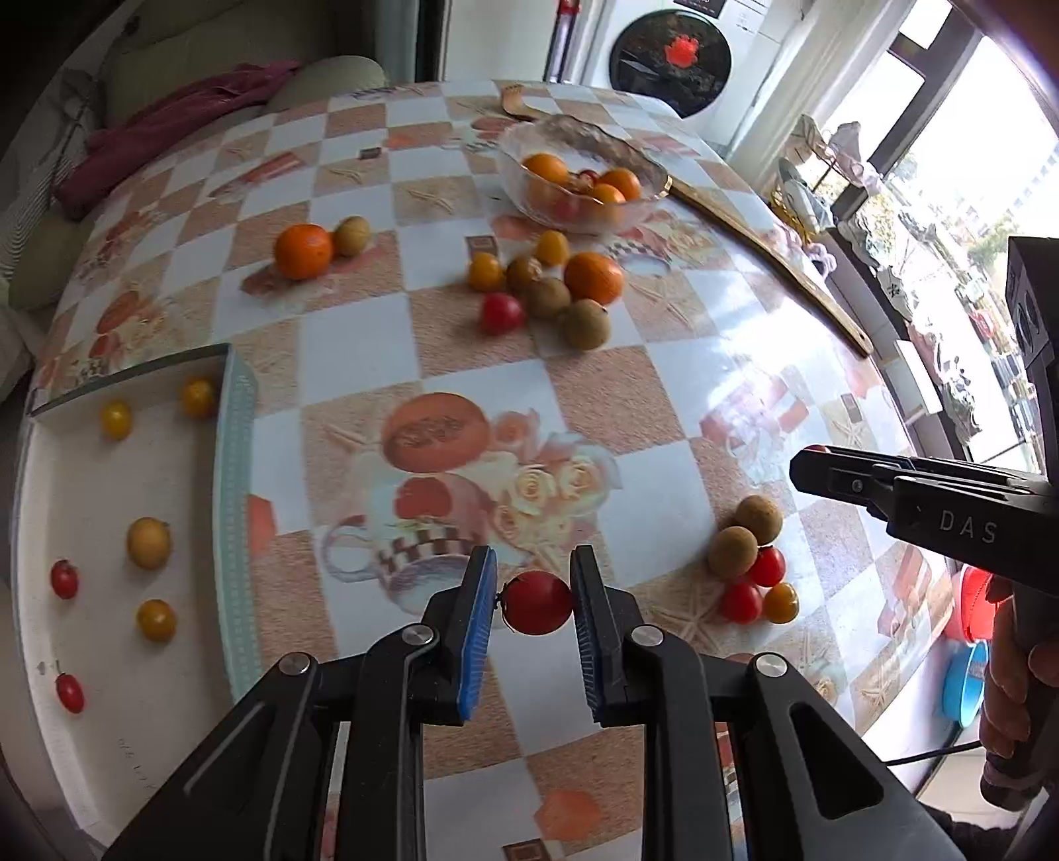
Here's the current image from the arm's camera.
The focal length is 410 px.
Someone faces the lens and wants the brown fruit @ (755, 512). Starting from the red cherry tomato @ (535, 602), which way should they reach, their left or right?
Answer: Left
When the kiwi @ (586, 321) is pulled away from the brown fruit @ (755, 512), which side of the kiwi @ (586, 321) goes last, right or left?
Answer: Right
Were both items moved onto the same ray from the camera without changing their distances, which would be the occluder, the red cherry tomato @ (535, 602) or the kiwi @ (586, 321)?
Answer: The red cherry tomato
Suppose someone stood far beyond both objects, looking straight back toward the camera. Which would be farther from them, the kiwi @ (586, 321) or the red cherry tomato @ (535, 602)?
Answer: The red cherry tomato
